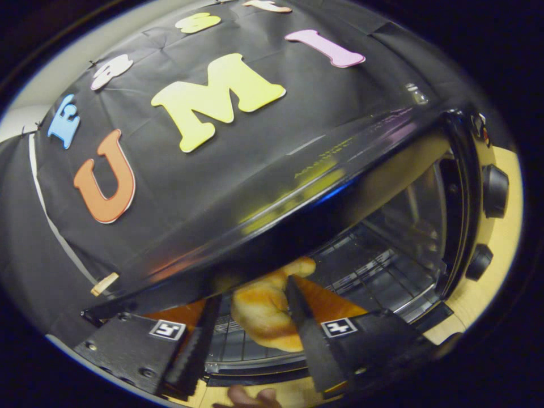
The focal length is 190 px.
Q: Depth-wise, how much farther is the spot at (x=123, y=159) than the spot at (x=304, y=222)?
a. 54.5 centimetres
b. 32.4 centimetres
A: b. 32.4 centimetres
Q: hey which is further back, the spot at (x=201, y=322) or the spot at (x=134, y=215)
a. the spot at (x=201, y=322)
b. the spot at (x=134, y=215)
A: b. the spot at (x=134, y=215)
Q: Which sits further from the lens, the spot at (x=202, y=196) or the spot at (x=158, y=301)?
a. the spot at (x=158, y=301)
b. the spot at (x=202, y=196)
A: b. the spot at (x=202, y=196)
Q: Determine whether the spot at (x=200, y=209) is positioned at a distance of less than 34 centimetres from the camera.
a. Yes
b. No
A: b. No
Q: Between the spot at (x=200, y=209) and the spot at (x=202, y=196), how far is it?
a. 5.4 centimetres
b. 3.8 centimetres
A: b. 3.8 centimetres
